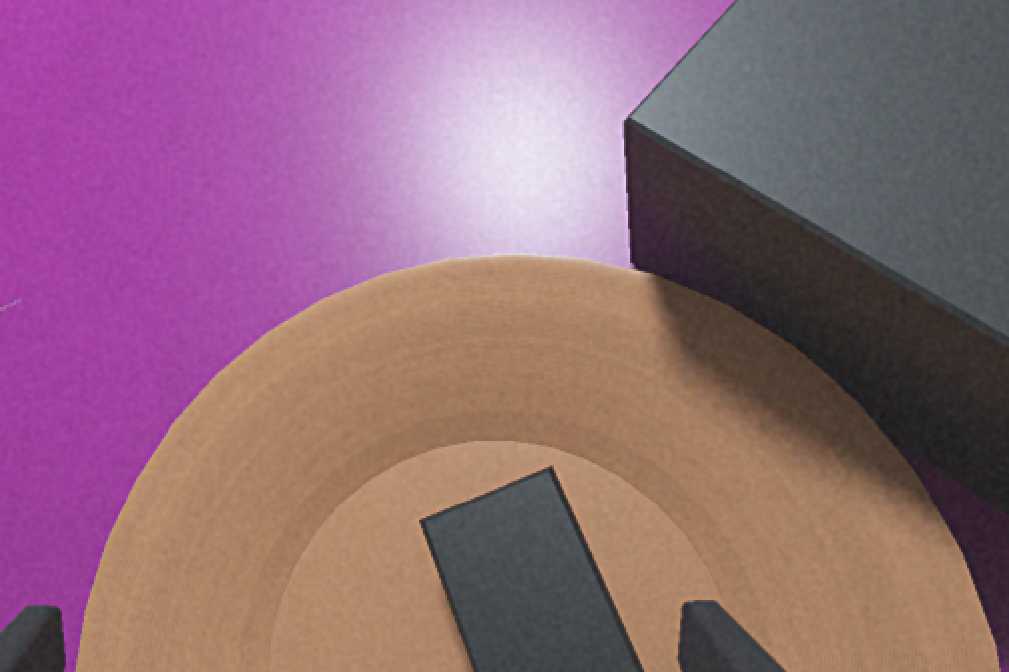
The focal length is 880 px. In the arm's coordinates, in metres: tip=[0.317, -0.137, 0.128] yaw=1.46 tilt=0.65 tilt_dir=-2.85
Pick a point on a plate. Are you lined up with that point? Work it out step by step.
Plate: pixel (339, 631)
Spot straight below the gripper: (469, 657)
Gap right in the picture ≈ -0.027 m
Gap up in the picture ≈ 0.006 m
Picture right, in the arm's axes = (cos(yaw), sin(yaw)) = (cos(1.46), sin(1.46)) = (0.111, 0.994)
Picture up, in the arm's axes = (-sin(yaw), cos(yaw)) = (-0.994, 0.111)
Move = gap right × picture right + gap up × picture up = -0.027 × (0.111, 0.994) + 0.006 × (-0.994, 0.111) = (-0.009, -0.026) m
New position = tip + move = (0.317, -0.137) + (-0.009, -0.026) = (0.308, -0.163) m
Distance to move = √((-0.009)² + (-0.026)²) = 0.028 m
Lined up (within 0.02 m)? 0.028 ≥ 0.02, so no
